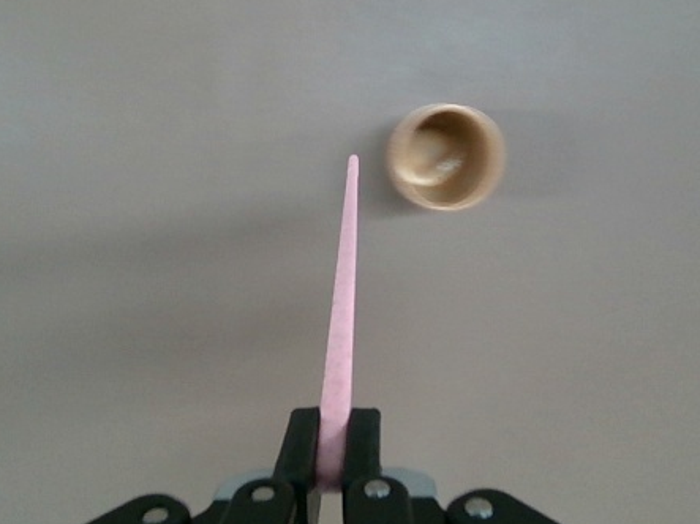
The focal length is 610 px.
What's the depth of the chopstick located at x=340, y=311 in this frame, in mm? Return JSON. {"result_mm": 195}
Of the point at x=0, y=513 and the point at x=353, y=507, which has the smaller depth? Return JSON. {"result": "point at x=353, y=507"}
What's the z-distance of the point at x=18, y=130 from the camera, in mm? Return JSON. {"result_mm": 572}
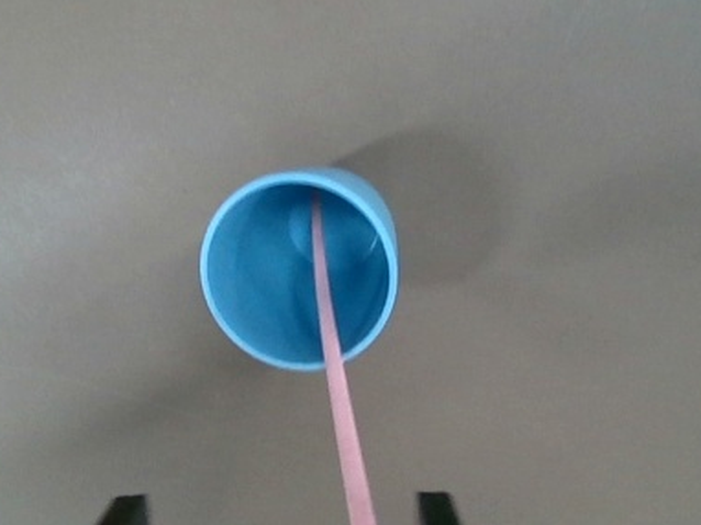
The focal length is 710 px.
What's the depth of the chopstick located at x=347, y=454 in this frame, in mm? Return JSON. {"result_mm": 217}
What's the z-distance of the cup located at x=270, y=289 from the camera, in mm? Return JSON. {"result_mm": 342}
